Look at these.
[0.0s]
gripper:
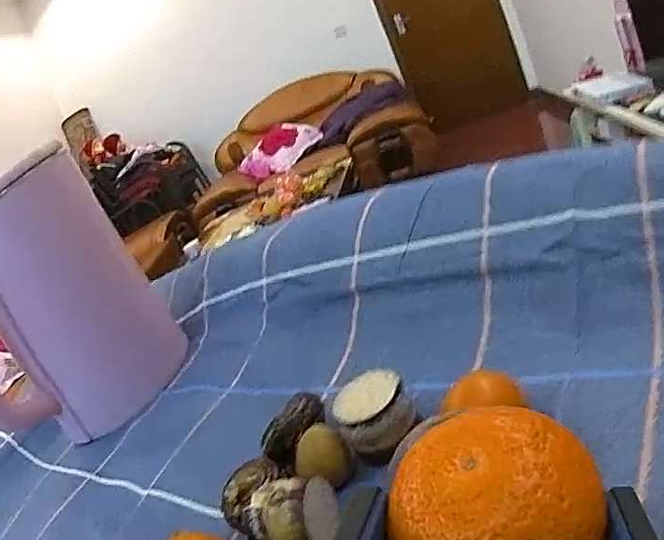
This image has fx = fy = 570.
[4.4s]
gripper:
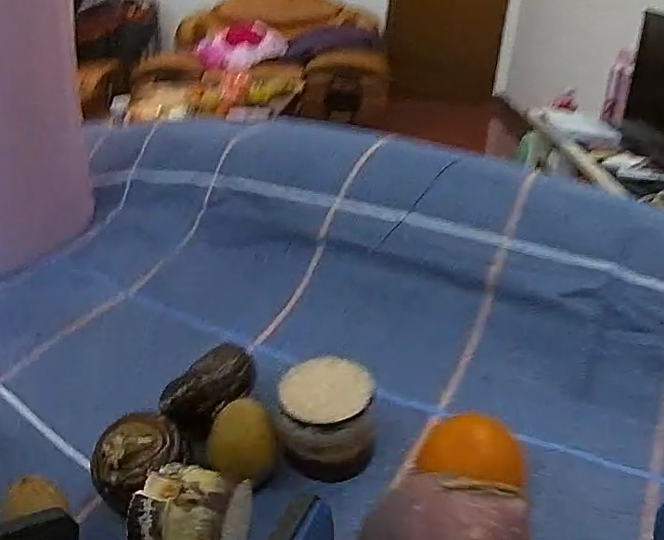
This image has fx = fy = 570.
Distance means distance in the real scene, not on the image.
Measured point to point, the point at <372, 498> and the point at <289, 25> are 3769 millimetres apart.
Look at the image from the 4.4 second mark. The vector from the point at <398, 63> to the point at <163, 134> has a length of 4021 millimetres.
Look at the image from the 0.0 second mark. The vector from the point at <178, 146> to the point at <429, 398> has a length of 4355 millimetres.
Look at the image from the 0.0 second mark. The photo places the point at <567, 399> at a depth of 222 millimetres.
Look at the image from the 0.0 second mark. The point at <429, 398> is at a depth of 269 millimetres.
